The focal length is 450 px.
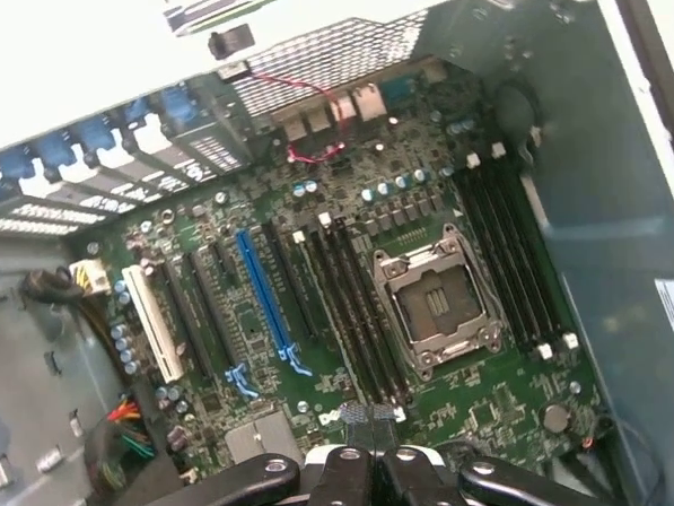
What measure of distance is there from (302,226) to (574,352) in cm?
22.9

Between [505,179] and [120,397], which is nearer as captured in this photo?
[120,397]

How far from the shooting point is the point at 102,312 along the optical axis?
326 mm

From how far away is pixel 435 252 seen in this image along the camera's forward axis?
0.330 m

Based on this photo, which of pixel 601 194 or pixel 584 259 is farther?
pixel 584 259

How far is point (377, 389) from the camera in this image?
0.329 metres

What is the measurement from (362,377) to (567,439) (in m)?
0.164

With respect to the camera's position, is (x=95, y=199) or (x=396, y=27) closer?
(x=396, y=27)

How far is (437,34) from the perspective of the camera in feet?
0.857

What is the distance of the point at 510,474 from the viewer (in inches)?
3.82

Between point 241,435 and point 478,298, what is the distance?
202 mm

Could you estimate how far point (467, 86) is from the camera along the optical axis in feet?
1.102

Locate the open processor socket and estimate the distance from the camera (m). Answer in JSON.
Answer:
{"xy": [436, 304], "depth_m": 0.332}

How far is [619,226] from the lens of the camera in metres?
0.245

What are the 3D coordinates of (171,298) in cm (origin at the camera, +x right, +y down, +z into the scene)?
(-12.0, 3.3, 32.4)

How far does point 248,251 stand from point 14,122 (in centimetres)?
16.5

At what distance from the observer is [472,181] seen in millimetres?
331

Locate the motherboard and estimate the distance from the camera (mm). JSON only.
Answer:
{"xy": [493, 398], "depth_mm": 333}

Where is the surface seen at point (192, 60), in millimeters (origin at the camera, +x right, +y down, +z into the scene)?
(-59, -78, 181)
